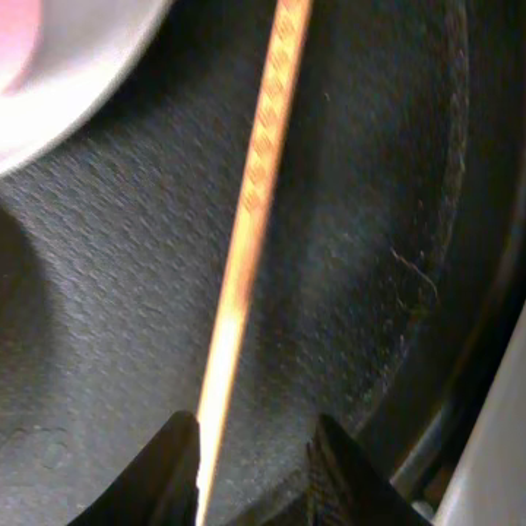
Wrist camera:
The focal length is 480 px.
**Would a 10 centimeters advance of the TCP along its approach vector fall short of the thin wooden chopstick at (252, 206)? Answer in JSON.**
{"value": false}

